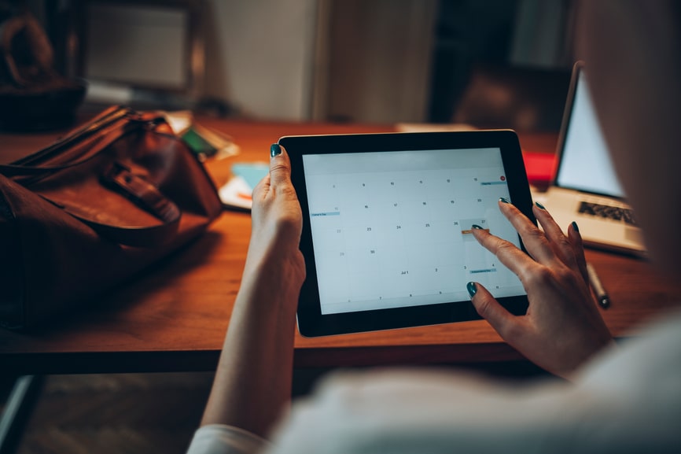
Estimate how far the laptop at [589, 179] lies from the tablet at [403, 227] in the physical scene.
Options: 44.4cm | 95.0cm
44.4cm
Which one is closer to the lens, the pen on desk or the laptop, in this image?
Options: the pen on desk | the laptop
the pen on desk
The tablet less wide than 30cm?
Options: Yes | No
Yes
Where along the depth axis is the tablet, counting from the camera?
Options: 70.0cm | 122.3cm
70.0cm
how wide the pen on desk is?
1.1cm.
